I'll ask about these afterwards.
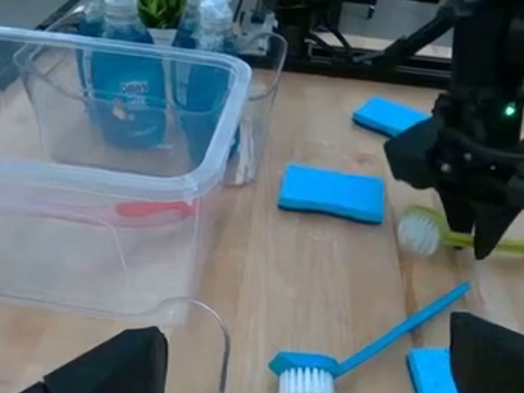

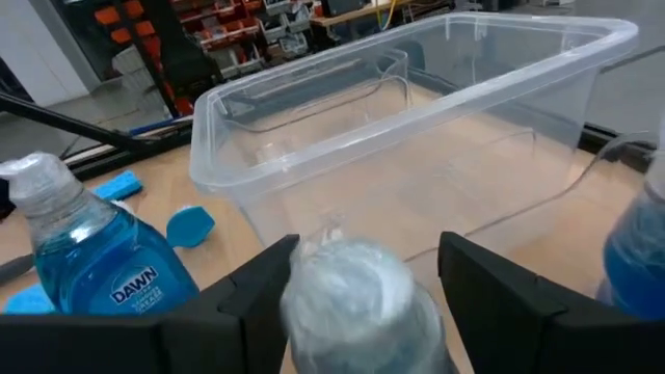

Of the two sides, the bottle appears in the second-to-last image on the left.
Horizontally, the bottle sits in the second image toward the left.
